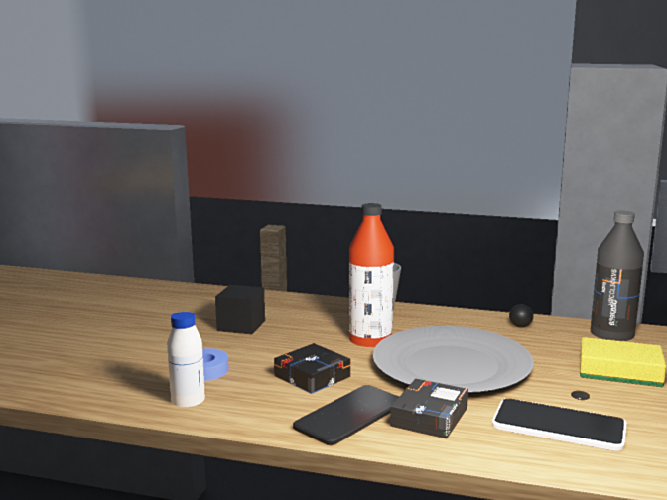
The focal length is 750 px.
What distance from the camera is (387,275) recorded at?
1130 mm

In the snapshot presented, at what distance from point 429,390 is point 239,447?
0.804 feet

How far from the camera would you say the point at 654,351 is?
41.07 inches

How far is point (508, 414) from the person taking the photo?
92.6 centimetres

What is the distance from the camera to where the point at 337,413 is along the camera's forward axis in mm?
935

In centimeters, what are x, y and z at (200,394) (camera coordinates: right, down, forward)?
(-17.2, 18.8, 98.2)

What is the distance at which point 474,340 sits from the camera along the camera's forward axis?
3.762 feet

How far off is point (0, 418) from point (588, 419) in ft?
2.455

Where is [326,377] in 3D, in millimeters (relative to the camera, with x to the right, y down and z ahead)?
(-10, 173, 1016)

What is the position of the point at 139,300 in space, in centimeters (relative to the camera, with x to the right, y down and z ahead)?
(-34.9, 9.0, 136.9)

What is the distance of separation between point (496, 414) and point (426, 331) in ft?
0.867

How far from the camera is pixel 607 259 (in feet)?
3.739

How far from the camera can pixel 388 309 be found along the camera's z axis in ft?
3.765

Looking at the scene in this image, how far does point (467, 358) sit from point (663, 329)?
362 millimetres

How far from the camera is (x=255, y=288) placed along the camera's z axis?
48.81 inches

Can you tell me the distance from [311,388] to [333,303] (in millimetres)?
358

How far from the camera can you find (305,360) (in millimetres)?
1039

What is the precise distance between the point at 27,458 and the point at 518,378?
1800 millimetres
